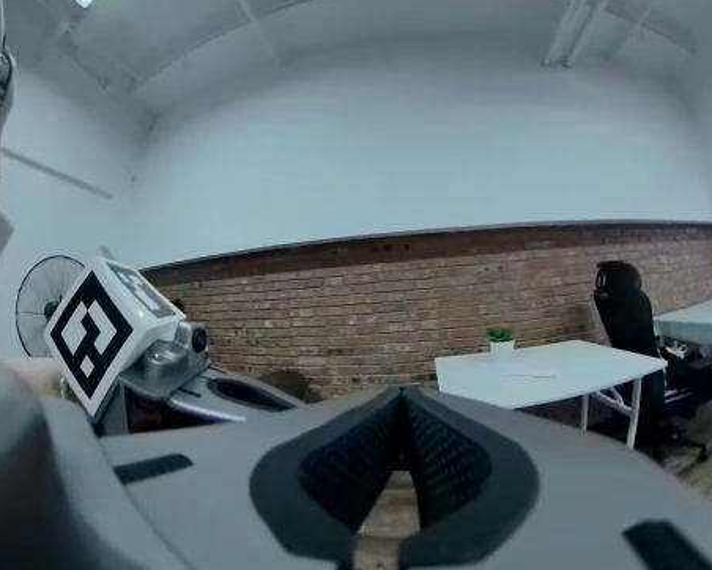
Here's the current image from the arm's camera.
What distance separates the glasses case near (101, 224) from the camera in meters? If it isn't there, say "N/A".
N/A
Estimate the true distance between the spot at (363, 107) and the table near (548, 372). (in meters)
If it isn't there, say "N/A".
1.77 m
At what distance from the camera does the spot at (542, 92) appear in meters?
1.04 m
